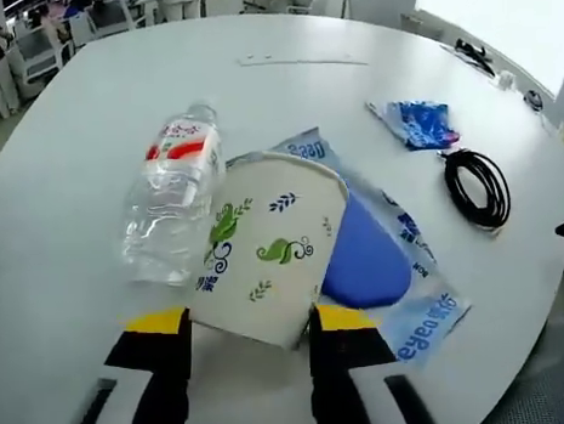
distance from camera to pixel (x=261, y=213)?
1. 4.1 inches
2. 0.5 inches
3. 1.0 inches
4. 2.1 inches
1. 4.1 inches
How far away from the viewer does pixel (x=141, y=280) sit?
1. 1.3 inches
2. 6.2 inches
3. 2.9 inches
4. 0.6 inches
2. 6.2 inches
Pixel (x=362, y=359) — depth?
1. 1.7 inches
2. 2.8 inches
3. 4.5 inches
2. 2.8 inches
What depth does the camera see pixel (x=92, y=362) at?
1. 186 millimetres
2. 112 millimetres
2. 112 millimetres
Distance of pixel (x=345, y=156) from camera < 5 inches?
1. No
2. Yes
1. No
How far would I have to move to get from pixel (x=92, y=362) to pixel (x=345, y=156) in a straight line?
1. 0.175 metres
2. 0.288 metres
2. 0.288 metres
